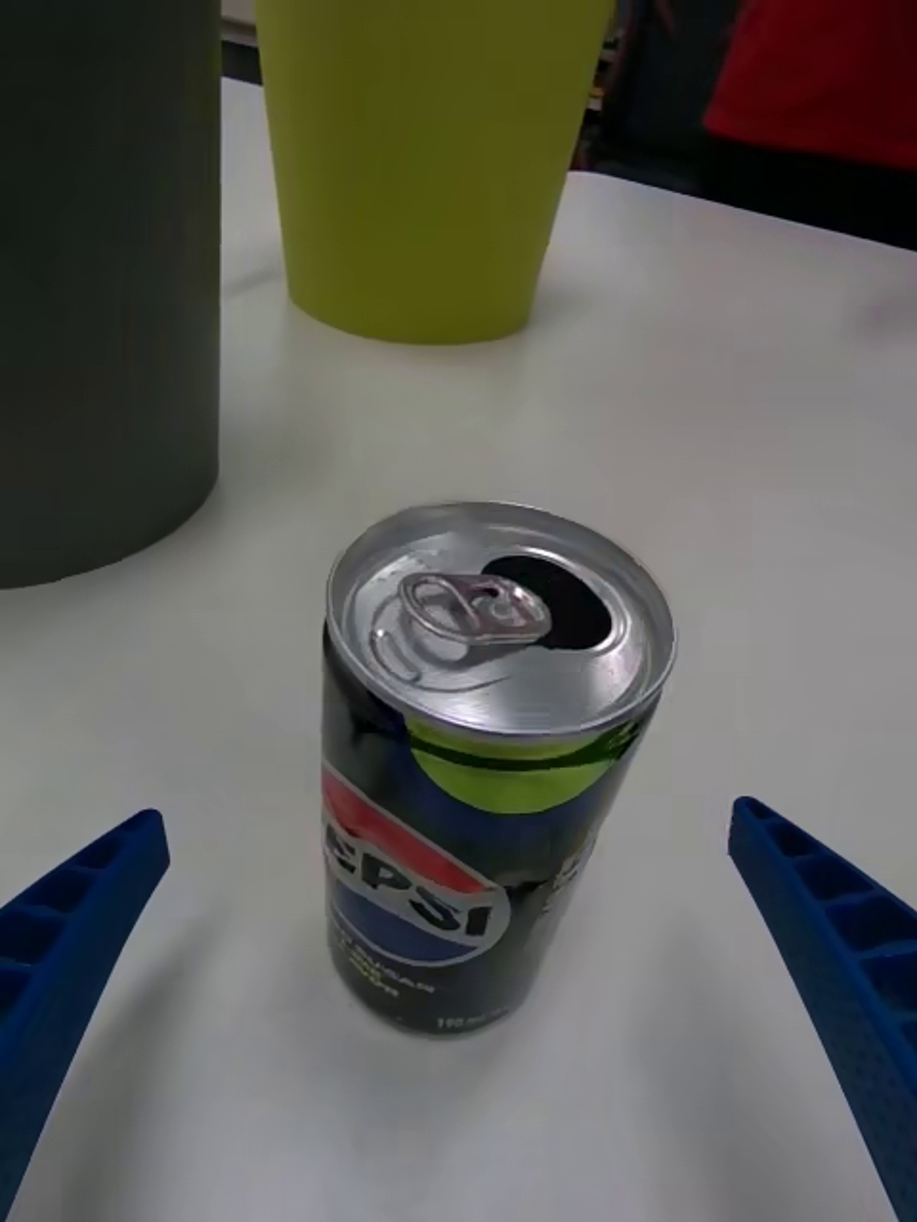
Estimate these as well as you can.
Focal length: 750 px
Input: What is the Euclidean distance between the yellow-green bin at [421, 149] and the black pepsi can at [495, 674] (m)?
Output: 0.347 m
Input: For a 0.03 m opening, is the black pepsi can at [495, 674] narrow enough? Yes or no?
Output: no
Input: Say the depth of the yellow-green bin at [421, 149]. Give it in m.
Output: 0.360 m
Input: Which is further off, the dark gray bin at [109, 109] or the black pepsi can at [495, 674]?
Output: the dark gray bin
